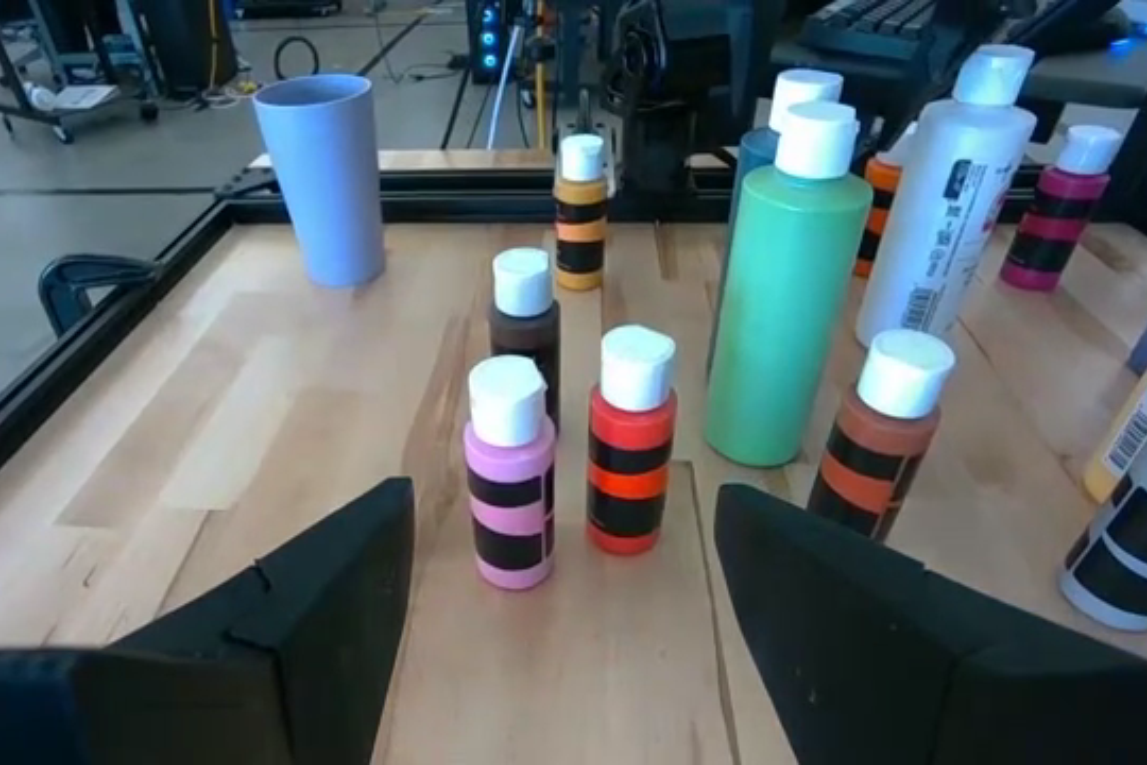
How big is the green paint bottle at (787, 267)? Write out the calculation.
Physical size ~ 16.4 cm
Endpoints: (739, 463), (829, 102)
Size in the image = sqrt((829 - 739)**2 + (463 - 102)**2) = 372 px
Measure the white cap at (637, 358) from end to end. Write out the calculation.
Physical size ~ 3.2 cm
Endpoints: (637, 326), (637, 411)
Size in the image = 411 - 326 = 85 px
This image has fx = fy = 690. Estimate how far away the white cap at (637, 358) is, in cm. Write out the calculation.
Distance from the camera = focal length * physical size / size in the image = 690 * 3.2 / 85 = 26.0 cm
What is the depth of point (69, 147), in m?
3.296
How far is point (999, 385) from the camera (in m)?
0.379
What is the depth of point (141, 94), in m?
3.658
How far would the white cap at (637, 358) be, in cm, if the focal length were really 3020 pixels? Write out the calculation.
Distance from the camera = focal length * physical size / size in the image = 3020 * 3.2 / 85 = 113.7 cm
